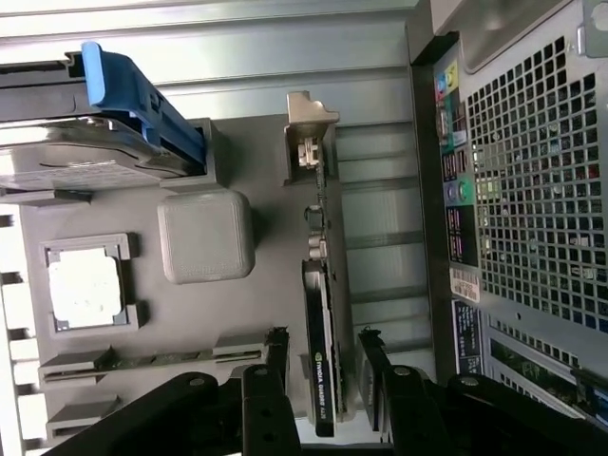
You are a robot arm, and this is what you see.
[request] Before I do anything, I need to know how wide the grey square block located at (204,236) is.
[reply] My estimate is 2.9 centimeters.
[request] Now find how far the silver end bracket located at (310,143) is from the blue caddy located at (143,101).
[reply] Best guess: 8.2 centimeters.
